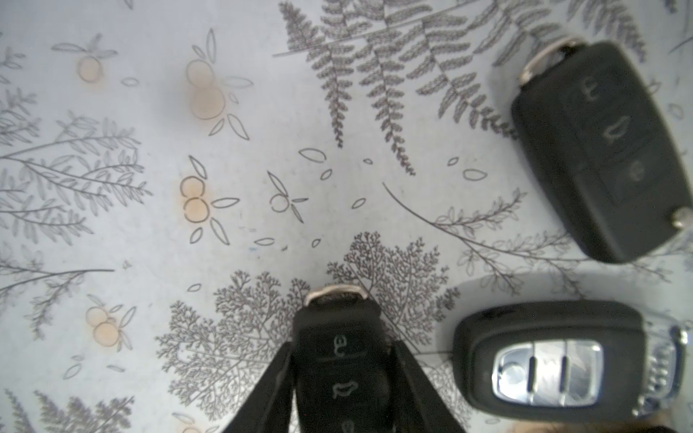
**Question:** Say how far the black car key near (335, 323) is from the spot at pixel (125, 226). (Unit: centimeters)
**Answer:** 9 cm

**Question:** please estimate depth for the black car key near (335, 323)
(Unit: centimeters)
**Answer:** 8 cm

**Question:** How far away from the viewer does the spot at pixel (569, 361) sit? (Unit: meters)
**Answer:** 0.08 m

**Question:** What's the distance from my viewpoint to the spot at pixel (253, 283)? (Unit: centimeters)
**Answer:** 9 cm

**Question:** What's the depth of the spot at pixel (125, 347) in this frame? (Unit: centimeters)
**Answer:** 10 cm

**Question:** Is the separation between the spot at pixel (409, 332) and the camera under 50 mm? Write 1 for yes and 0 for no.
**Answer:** 0

